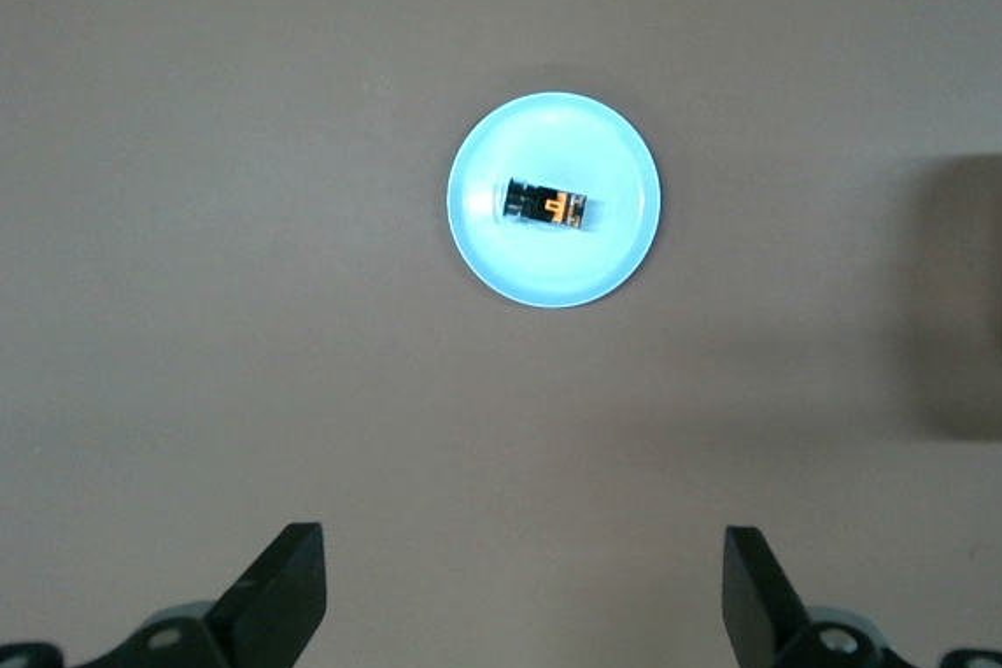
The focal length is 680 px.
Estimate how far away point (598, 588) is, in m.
0.635
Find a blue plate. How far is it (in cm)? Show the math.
Location: (557, 141)
Opposite edges: (553, 93), (553, 307)
Span in pixels = 307 - 93 = 214 px
Real span ≈ 18.6 cm
Depth = focal length · real span / span in pixels = 680 · 18.6 / 214 = 59.1 cm
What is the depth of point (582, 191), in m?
0.598
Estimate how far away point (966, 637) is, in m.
0.629
